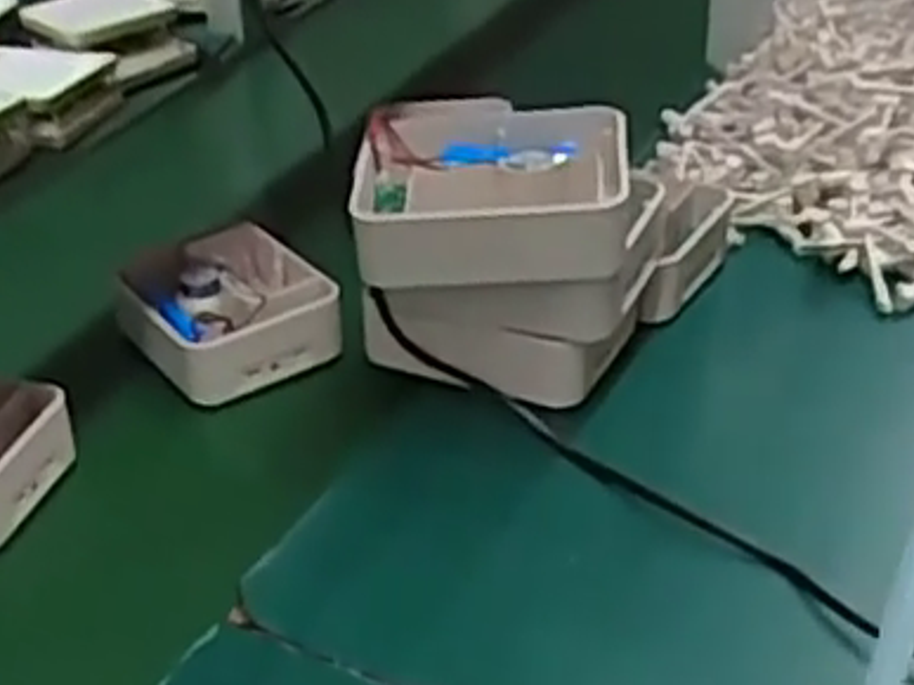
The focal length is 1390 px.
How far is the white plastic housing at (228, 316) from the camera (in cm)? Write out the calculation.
Endpoints: (139, 351), (333, 280)
Real size ≈ 12.0 cm
Size in pixels = √((333 - 139)² + (351 - 280)²) = 207 px
Distance from the camera = focal length × real size / size in pixels = 1390 × 12.0 / 207 = 80.6 cm
